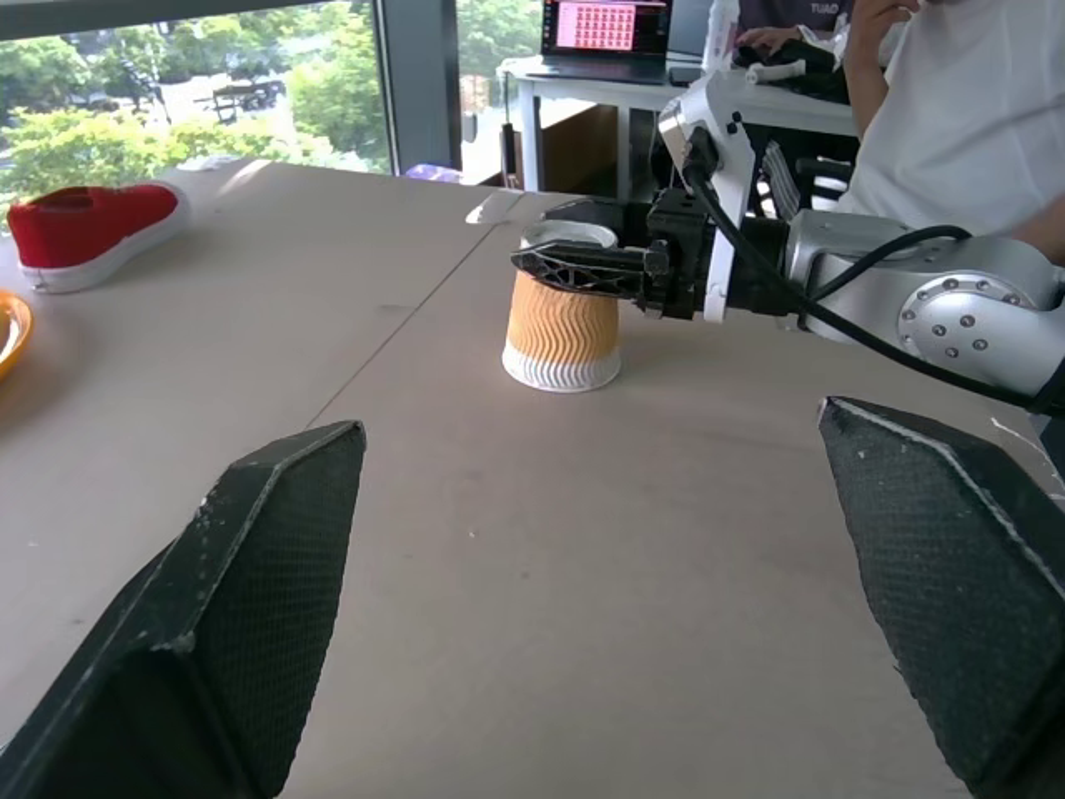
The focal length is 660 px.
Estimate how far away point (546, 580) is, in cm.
29.1
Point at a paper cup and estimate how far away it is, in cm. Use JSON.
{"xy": [559, 348], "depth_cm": 39.4}
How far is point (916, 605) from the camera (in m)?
0.077
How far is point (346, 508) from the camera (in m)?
0.092
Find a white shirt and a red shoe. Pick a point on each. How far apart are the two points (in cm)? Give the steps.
White shirt: at (962, 145), depth ≈ 84.8 cm
Red shoe: at (75, 233), depth ≈ 50.4 cm
Gap in the image plane ≈ 94.2 cm
Depth gap = 84.8 - 50.4 = 34.4 cm
Straight-line distance = sqrt(gap in the image plane^2 + depth gap^2) = sqrt(94.2^2 + 34.4^2) = 100.3 cm
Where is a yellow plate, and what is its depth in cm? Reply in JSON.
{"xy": [17, 317], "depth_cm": 43.1}
